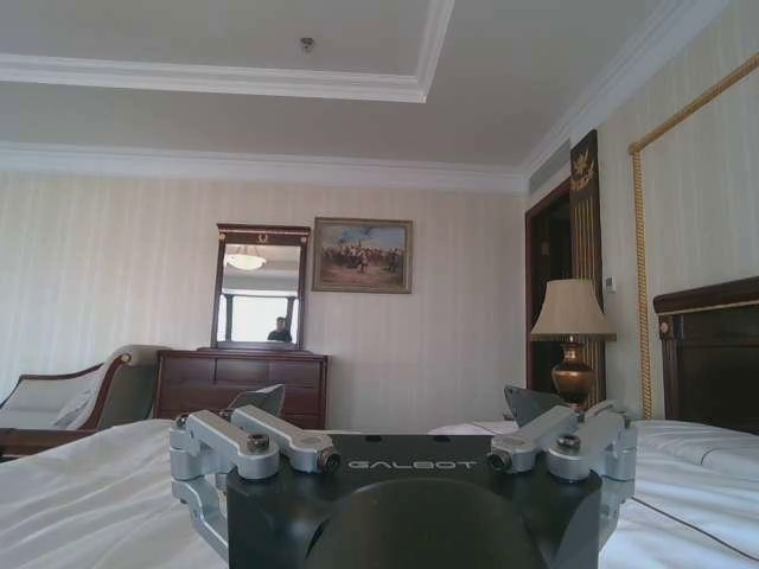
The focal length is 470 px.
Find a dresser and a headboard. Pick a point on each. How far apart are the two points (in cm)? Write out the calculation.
Dresser: at (204, 378), depth ≈ 309.4 cm
Headboard: at (709, 323), depth ≈ 173.2 cm
Gap across the image ≈ 244.1 cm
Depth gap = 309.4 - 173.2 = 136.2 cm
Total distance = √(gap across the image² + depth gap²) = √(244.1² + 136.2²) = 279.5 cm
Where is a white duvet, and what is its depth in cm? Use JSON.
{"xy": [88, 503], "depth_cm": 81.4}
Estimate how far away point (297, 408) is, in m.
3.09
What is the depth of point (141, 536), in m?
0.68
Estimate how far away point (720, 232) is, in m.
1.74
